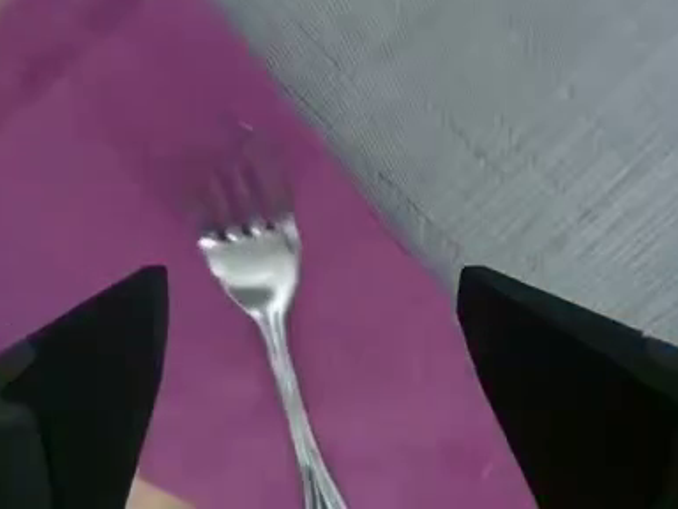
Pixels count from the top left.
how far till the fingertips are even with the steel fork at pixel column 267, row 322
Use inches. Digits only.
2.3
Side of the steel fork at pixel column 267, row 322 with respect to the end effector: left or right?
left
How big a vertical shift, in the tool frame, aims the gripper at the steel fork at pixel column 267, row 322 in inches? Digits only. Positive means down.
1.7
